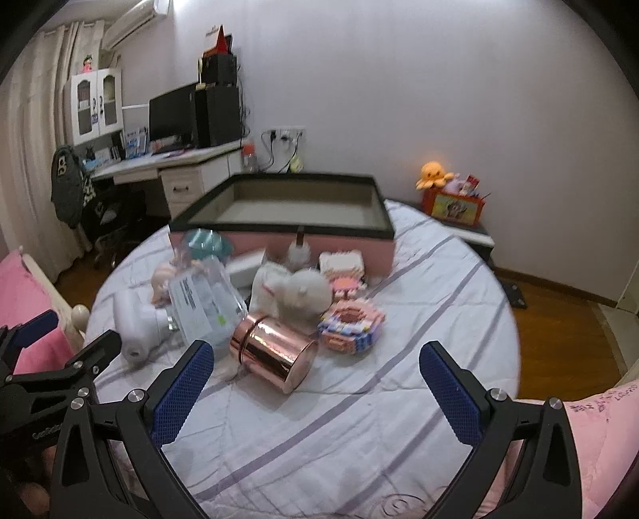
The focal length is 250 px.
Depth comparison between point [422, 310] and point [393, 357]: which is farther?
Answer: Point [422, 310].
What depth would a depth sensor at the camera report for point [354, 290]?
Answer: 23.0 cm.
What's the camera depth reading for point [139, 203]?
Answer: 148.6 cm.
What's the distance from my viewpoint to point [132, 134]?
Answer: 149.2 cm.
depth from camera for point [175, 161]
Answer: 100.2 cm.
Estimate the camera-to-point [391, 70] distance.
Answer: 94.4 cm.
